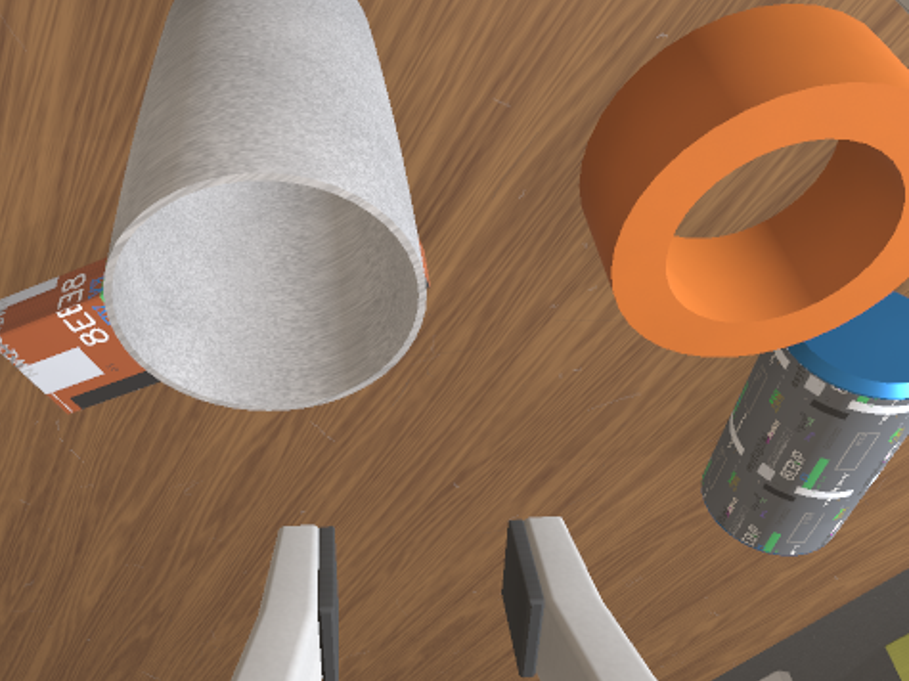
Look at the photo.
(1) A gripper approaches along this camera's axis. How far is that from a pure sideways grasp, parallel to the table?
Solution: ~44°
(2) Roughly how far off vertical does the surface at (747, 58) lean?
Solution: ~0°
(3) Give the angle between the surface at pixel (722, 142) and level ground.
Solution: ~0°
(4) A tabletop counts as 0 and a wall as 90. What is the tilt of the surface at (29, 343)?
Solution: ~0°
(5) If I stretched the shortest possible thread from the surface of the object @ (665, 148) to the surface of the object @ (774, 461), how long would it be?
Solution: ~1.4 cm
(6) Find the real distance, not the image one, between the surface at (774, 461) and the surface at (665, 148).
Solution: ~17.3 cm
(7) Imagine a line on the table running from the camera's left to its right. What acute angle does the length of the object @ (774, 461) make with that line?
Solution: ~86°
